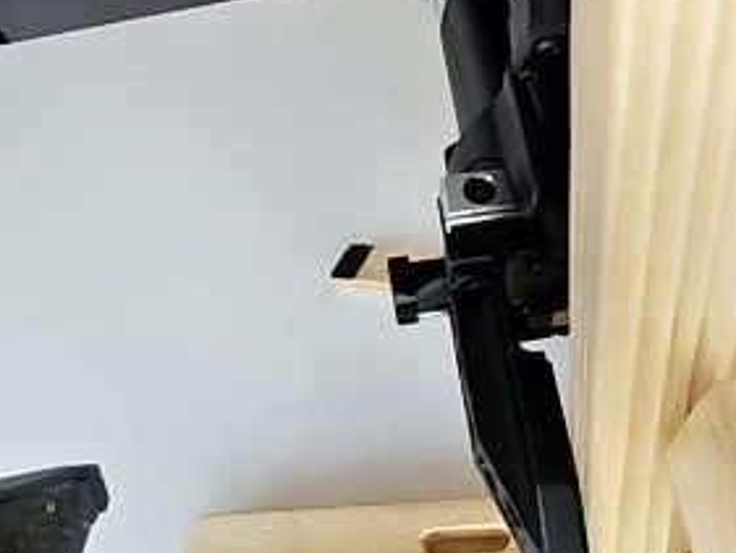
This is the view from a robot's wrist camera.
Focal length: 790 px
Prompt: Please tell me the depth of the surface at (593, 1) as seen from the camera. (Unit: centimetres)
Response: It's about 9.9 cm away.

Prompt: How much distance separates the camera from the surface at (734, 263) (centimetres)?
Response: Close to 10.4 cm.

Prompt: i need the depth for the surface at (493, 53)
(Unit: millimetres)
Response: It's 210 mm away.

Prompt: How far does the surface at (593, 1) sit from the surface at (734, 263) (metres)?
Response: Around 0.037 m, point to point.

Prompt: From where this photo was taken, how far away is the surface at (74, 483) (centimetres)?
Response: 9.4 cm or so.

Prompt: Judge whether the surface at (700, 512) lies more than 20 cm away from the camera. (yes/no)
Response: No.

